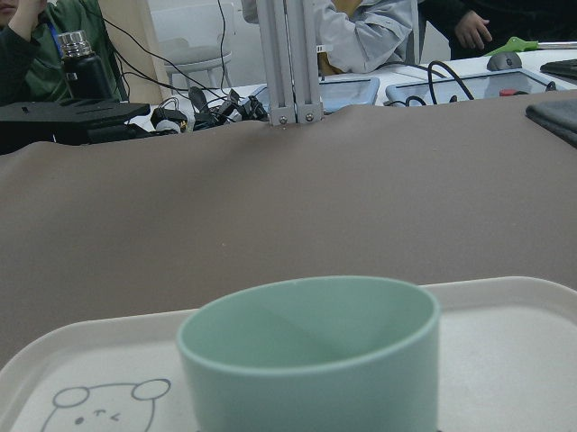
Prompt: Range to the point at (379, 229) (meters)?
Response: around 0.313 meters

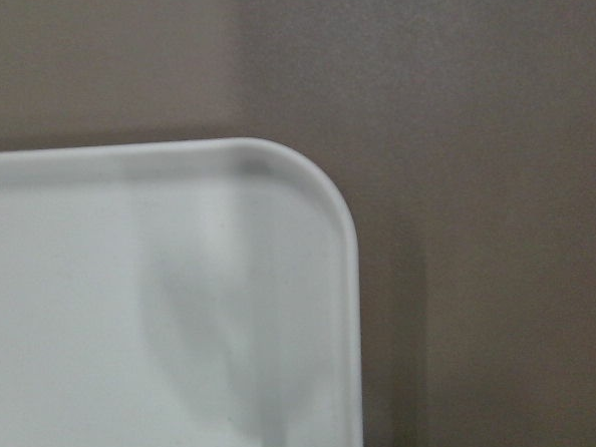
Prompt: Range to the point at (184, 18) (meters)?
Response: around 0.150 meters

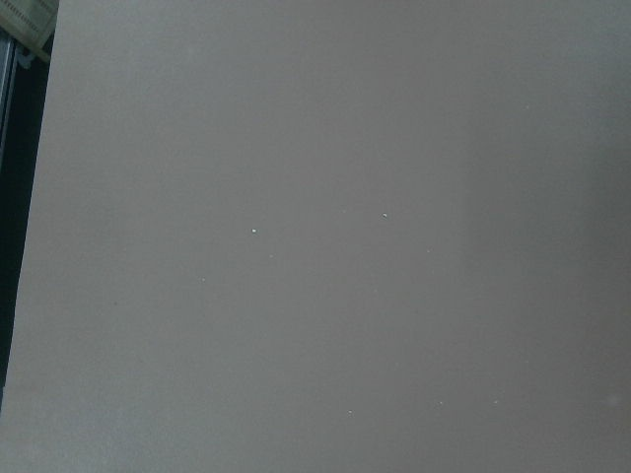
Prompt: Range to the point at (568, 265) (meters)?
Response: around 0.374 meters

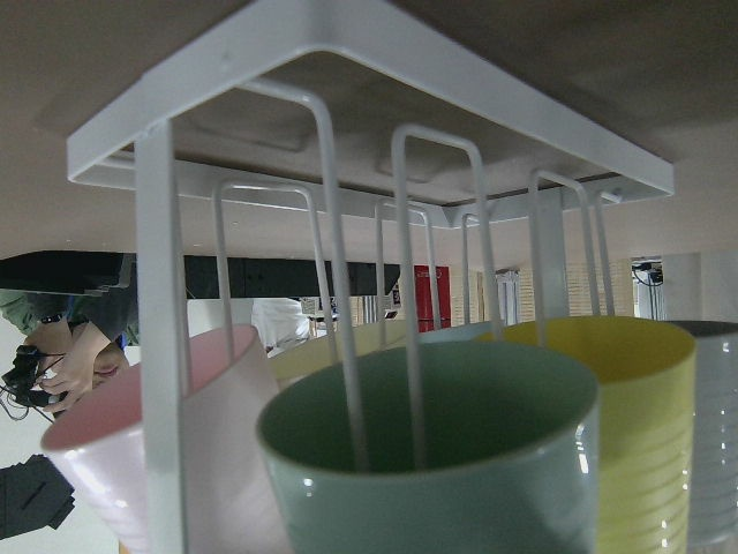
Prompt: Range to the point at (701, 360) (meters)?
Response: around 0.193 meters

